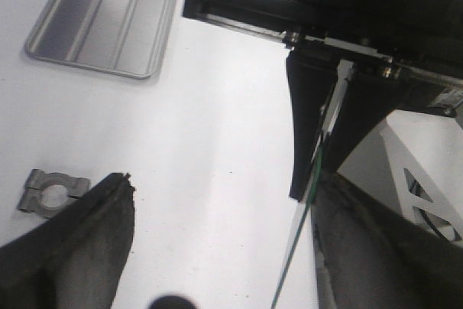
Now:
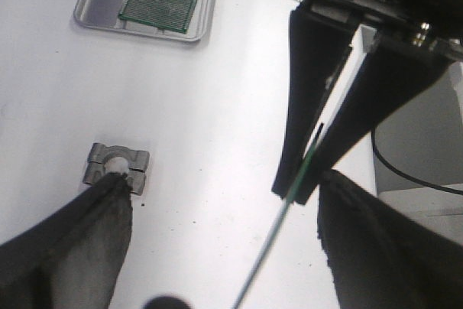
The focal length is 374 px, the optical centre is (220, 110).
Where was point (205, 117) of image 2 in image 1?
[151, 148]
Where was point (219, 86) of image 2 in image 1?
[166, 120]
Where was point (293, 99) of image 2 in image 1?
moved
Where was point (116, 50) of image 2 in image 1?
[65, 81]
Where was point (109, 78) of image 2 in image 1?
[55, 107]
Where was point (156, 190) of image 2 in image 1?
hidden
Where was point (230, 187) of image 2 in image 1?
[171, 217]
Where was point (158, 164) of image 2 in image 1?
hidden
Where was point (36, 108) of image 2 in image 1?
out of view
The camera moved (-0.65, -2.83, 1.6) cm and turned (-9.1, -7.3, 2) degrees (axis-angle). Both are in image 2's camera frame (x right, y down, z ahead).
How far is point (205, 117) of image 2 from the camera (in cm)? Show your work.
In image 1: (151, 148)
Lens distortion: small
Corrected for the turn = (151, 148) rotated by (9.1, 7.3, -2) degrees = (200, 90)
Disparity in y = 90 - 117 = -27 px
Pixels from centre = 90 - 110 = -20 px
Depth = (focal length * move down - pixels from centre * move ahead) / disparity = (374 * (-2.83) - (-20) * 1.6) / (-27) = (-1058.42 - (-32)) / (-27) = -1026.42 / (-27) = 38.0 cm
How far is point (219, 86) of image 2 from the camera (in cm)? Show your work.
In image 1: (166, 120)
Lens distortion: small
Corrected for the turn = (166, 120) rotated by (9.1, 7.3, -2) degrees = (213, 61)
Disparity in y = 61 - 86 = -25 px
Pixels from centre = 61 - 110 = -49 px
Depth = (focal length * move down - pixels from centre * move ahead) / disparity = (374 * (-2.83) - (-49) * 1.6) / (-25) = (-1058.42 - (-78.4)) / (-25) = -980.02 / (-25) = 39.2 cm
